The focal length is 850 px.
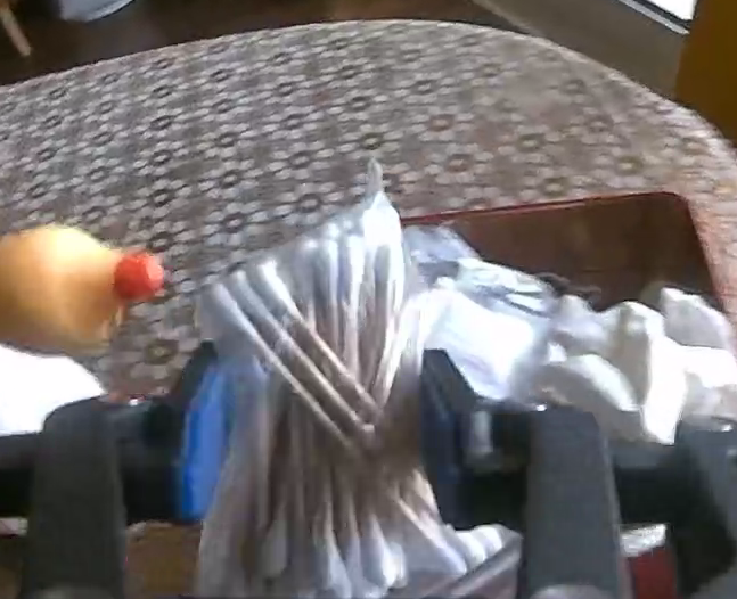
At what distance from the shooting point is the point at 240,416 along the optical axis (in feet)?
0.45

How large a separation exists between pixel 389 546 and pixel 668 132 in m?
0.43

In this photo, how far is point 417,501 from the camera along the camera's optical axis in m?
0.14

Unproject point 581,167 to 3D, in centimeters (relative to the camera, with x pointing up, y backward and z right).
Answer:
(7.6, -49.1, 12.8)

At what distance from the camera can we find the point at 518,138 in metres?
0.52

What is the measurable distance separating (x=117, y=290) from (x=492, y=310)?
21.9 centimetres

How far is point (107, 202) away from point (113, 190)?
11mm

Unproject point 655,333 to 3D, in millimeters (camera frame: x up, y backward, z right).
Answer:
(-14, -295, 104)

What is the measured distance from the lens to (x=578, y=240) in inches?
15.58

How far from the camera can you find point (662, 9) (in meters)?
1.22

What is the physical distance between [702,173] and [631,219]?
0.12 meters

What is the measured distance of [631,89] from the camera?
1.747 feet

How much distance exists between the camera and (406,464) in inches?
5.35

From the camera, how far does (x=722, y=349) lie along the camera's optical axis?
300 mm

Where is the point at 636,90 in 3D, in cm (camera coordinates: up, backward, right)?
(13.5, -53.2, 18.0)

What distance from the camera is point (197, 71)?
2.101 feet

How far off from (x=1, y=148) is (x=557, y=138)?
0.42 m

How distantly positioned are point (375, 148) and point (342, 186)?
0.04 m
